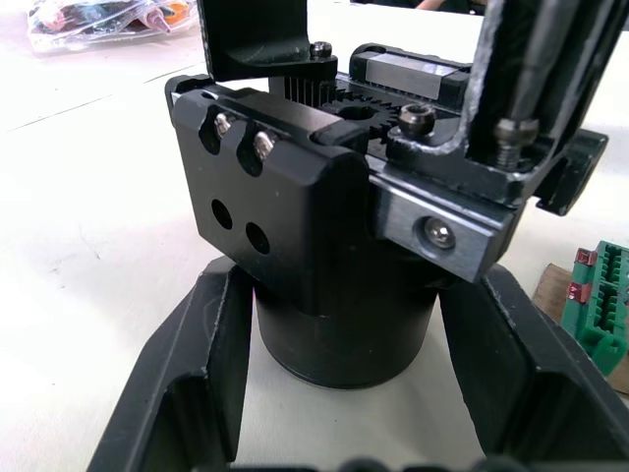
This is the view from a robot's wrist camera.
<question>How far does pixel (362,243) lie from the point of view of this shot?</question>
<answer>6.3 centimeters</answer>
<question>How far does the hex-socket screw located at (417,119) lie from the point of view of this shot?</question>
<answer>5.9 centimeters</answer>
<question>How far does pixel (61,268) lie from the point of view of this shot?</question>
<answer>12.9 centimeters</answer>
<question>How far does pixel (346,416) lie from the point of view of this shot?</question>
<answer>9.3 centimeters</answer>
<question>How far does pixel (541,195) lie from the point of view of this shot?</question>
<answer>6.5 centimeters</answer>
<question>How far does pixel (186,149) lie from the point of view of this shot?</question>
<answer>7.2 centimeters</answer>
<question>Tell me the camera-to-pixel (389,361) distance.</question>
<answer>8.8 centimeters</answer>
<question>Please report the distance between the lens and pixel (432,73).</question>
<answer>7.4 centimeters</answer>
